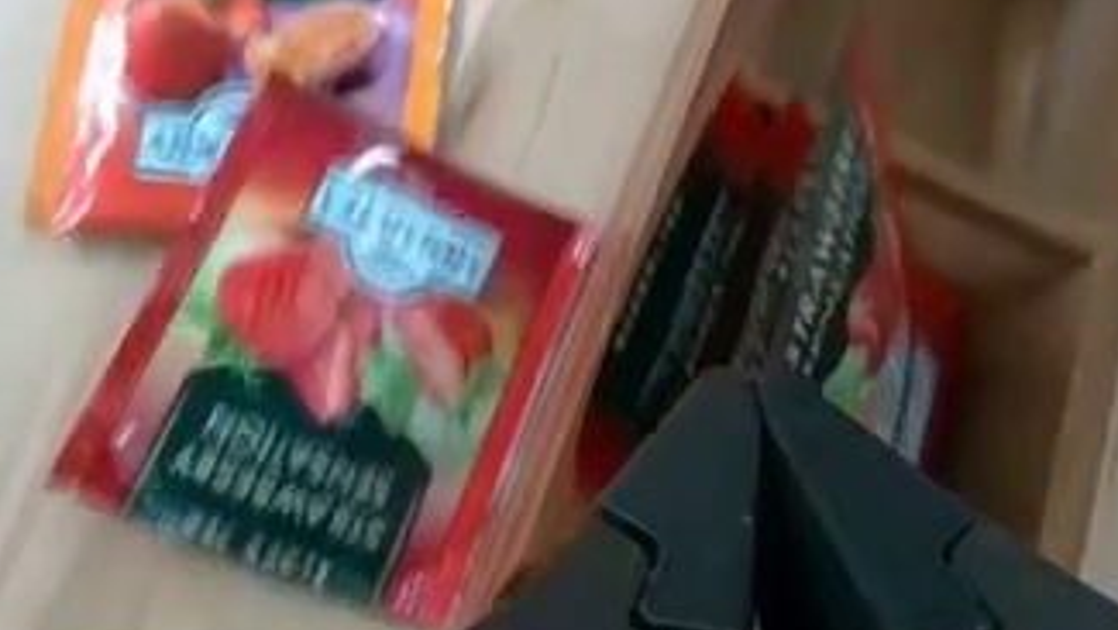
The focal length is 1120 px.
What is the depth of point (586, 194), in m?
0.212
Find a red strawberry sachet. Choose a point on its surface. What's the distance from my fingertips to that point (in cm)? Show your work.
Where the fingertips would meet: at (768, 433), depth ≈ 11.0 cm
Red strawberry sachet: at (301, 428), depth ≈ 18.1 cm
Ahead = object depth − fingertip depth = 18.1 − 11.0 = 7.1 cm
Right of the fingertips ≈ -6.9 cm
Down from the fingertips ≈ 1.2 cm
Total distance = √(ahead² + right² + down²) = √(7.1² + (-6.9)² + 1.2²) = 10.0 cm
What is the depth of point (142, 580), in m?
0.175
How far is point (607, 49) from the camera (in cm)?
22.2
